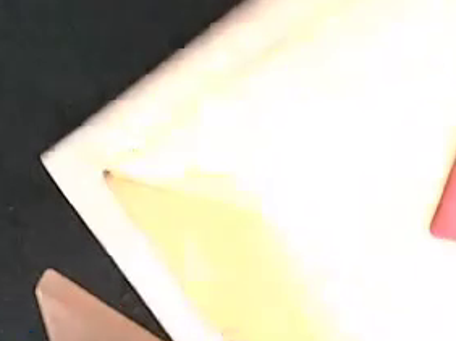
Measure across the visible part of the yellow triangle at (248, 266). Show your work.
Real size: about 2.7 cm
Edges: (194, 306), (280, 244)
Size in pixels = sqrt((280 - 194)^2 + (306 - 244)^2) = 106 px
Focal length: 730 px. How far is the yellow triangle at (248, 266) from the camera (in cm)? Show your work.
Depth = focal length * real size / size in pixels = 730 * 2.7 / 106 = 18.6 cm
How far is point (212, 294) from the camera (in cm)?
18.2
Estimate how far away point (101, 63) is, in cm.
16.0
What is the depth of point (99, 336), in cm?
12.3
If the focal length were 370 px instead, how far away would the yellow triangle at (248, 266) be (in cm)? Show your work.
Depth = focal length * real size / size in pixels = 370 * 2.7 / 106 = 9.4 cm
